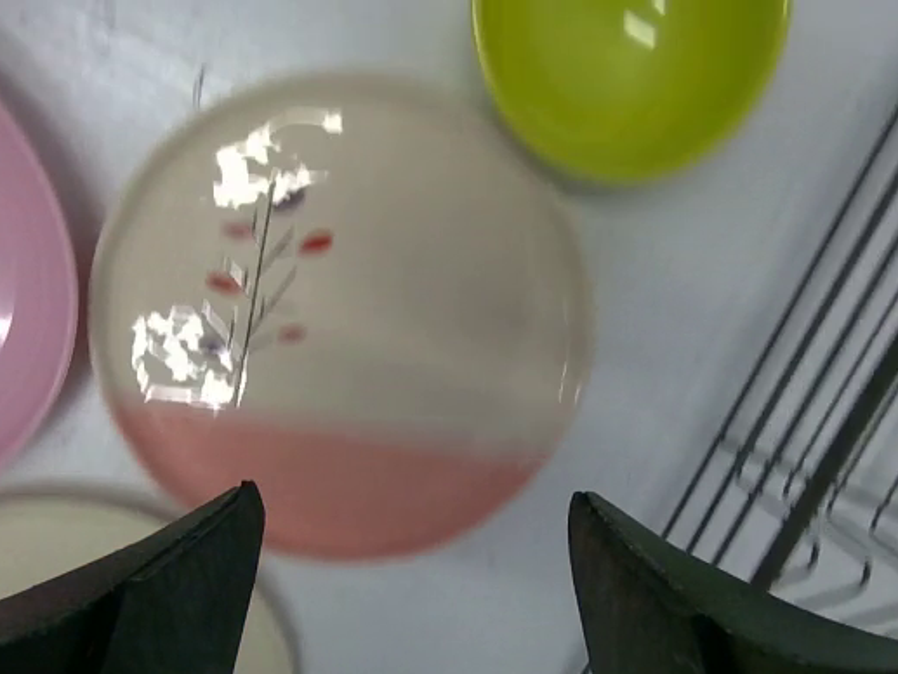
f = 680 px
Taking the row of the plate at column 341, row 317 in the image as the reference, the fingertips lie below it.
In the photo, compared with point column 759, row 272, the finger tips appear lower.
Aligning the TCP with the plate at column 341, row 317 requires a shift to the left.
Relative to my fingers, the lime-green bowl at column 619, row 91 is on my right.
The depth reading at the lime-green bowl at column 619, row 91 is 27 centimeters.
